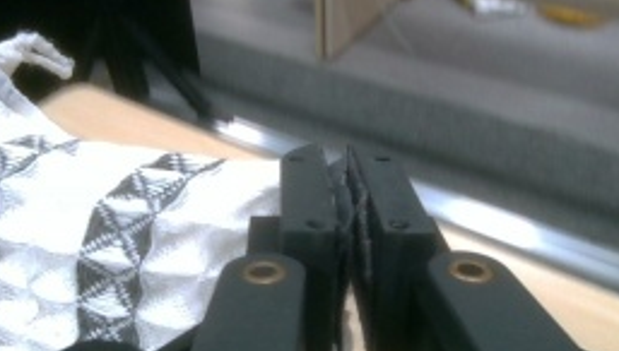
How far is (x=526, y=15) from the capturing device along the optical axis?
1.934 meters

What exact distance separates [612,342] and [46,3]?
1353 millimetres

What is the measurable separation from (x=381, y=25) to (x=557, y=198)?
928 mm

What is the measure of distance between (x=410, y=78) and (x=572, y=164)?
53.6 centimetres

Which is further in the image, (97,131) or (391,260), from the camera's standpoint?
(97,131)

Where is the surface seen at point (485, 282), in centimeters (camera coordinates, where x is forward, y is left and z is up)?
(6.9, -2.2, -1.4)

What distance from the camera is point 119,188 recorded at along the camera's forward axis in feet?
0.394

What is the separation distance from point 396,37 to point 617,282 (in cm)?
107.4

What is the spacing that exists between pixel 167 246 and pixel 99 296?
0.70 inches

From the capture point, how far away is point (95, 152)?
0.129m

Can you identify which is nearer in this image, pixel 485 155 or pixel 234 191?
pixel 234 191

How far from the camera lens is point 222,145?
50.9cm

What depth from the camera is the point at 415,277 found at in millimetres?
76

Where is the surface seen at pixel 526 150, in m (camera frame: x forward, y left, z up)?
(1.409, -0.572, 0.069)

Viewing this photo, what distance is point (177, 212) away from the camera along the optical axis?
0.374 ft

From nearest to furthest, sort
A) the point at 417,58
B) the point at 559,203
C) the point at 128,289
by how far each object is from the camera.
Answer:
the point at 128,289, the point at 559,203, the point at 417,58

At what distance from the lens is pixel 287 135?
1544 mm

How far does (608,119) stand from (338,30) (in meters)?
0.837

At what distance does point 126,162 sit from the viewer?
0.415 feet

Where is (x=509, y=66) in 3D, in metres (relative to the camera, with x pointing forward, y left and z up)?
(1.694, -0.640, 0.354)

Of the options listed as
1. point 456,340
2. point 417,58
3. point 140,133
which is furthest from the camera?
point 417,58

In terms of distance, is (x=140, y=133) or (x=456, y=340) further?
(x=140, y=133)

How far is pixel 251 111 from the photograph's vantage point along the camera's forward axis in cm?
162.5
